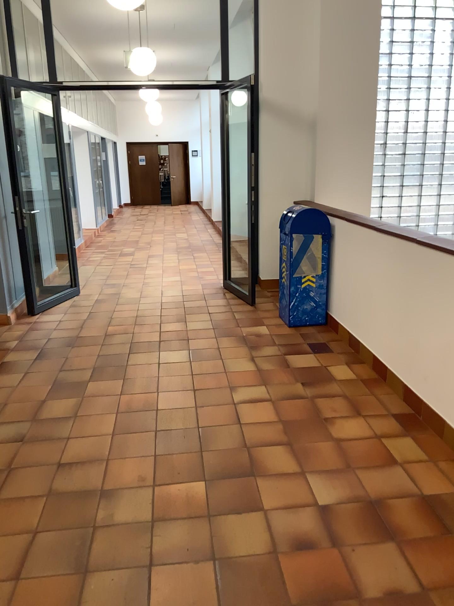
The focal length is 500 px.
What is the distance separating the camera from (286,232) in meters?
4.63

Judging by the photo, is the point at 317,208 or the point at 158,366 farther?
the point at 317,208

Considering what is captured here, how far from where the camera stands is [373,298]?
12.1ft

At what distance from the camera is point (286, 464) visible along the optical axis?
8.39 ft

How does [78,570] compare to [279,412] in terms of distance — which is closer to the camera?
[78,570]

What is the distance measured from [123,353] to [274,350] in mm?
1225

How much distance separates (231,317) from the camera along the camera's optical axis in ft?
16.1

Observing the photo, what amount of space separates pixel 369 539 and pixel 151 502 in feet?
3.15

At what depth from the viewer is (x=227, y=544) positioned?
6.68 feet

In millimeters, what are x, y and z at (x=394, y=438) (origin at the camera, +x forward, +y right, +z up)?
(2771, 933, -781)

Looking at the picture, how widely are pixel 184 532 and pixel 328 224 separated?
301 cm

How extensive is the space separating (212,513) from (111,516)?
17.7 inches

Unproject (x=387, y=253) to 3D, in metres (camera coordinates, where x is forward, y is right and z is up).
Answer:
(3.40, 1.09, 0.29)

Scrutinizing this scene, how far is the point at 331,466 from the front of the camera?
2.53 metres

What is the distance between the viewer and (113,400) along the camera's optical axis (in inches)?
129

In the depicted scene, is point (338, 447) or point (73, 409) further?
point (73, 409)

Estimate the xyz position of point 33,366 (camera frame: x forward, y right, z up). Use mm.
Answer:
(3826, -1471, -538)

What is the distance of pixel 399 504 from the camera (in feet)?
7.38

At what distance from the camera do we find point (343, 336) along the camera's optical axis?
14.2 ft

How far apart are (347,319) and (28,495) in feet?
9.28

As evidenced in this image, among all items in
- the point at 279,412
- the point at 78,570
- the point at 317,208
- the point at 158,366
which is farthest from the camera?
the point at 317,208

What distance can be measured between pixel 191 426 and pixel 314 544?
1099mm

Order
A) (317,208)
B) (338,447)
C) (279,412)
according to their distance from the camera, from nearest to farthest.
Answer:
1. (338,447)
2. (279,412)
3. (317,208)
